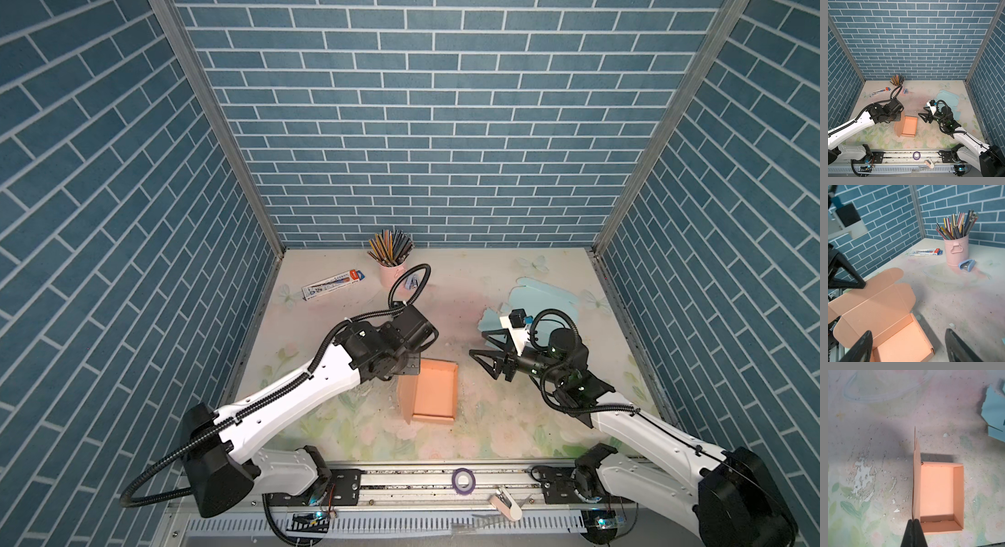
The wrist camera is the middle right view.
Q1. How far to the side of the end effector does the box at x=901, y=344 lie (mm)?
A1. 15 mm left

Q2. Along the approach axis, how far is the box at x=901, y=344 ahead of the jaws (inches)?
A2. 4.3 in

